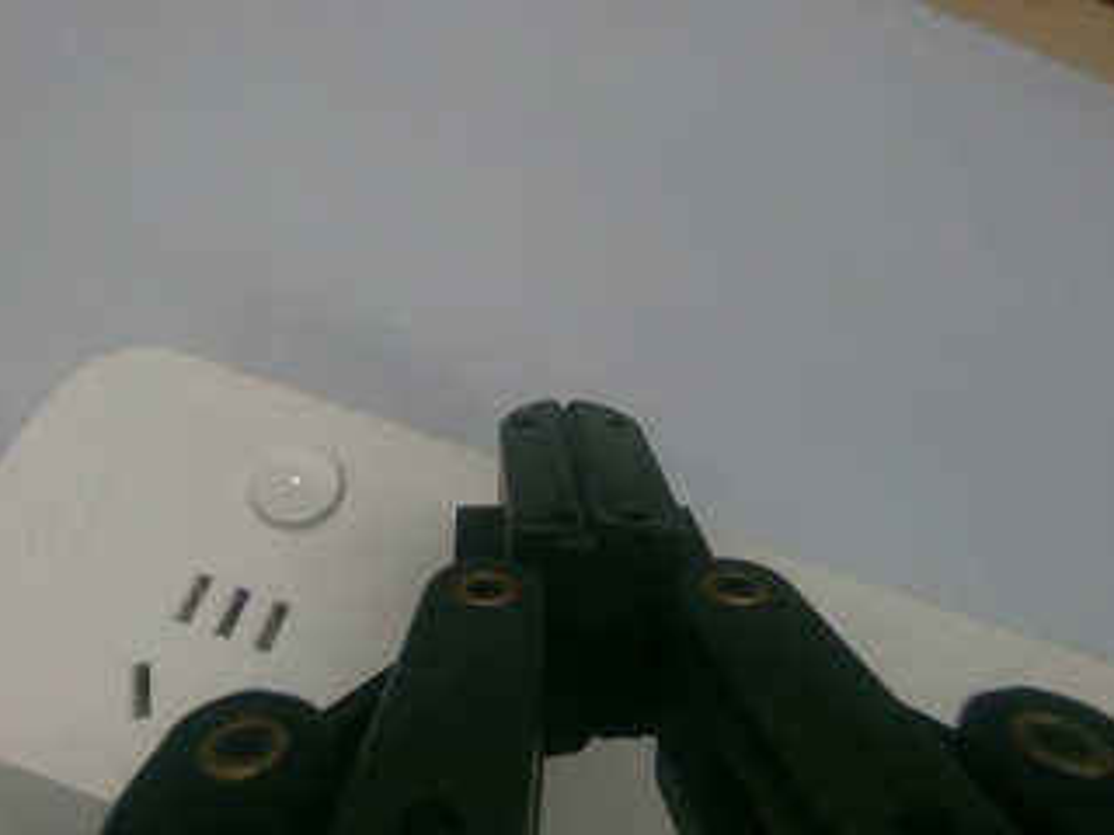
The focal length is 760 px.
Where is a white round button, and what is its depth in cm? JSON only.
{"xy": [297, 485], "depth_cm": 12.1}
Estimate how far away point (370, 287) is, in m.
0.182
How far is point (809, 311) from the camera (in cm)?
19.3
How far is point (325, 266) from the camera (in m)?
0.183
